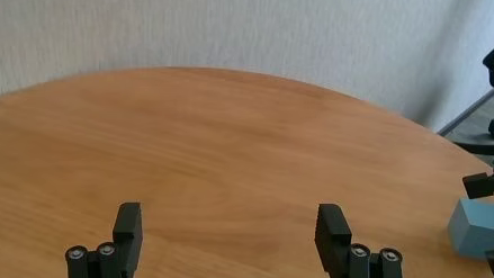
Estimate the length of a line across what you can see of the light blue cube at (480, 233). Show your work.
Physical span ~ 4.1 cm
Opposite edges: (475, 258), (487, 203)
Apparent span = sqrt((487 - 475)**2 + (258 - 203)**2) = 56 px
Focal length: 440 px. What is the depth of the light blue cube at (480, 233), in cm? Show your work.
Depth = focal length * physical span / apparent span = 440 * 4.1 / 56 = 32.2 cm
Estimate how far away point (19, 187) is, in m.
0.362
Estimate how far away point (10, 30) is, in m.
0.472
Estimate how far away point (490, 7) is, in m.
1.666
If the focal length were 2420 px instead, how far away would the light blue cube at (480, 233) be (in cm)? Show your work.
Depth = focal length * physical span / apparent span = 2420 * 4.1 / 56 = 177.2 cm
